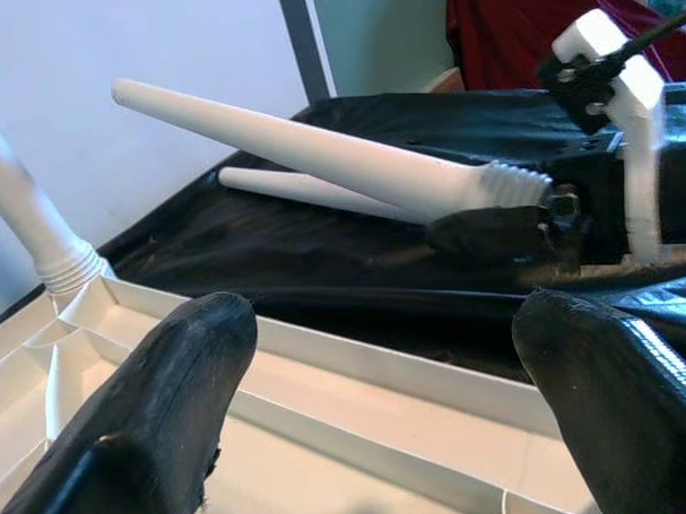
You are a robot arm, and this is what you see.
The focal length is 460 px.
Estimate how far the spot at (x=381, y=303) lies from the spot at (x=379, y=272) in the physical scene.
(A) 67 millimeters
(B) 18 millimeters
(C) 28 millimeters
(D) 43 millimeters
D
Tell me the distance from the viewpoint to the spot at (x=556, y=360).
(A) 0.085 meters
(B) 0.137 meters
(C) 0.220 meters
A
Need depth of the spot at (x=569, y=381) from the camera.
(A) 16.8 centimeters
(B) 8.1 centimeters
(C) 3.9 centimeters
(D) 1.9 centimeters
B
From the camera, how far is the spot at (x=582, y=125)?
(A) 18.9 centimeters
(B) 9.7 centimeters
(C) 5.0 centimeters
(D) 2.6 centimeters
A
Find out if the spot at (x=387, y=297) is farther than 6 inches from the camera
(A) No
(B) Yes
B
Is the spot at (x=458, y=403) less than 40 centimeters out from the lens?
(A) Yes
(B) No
A
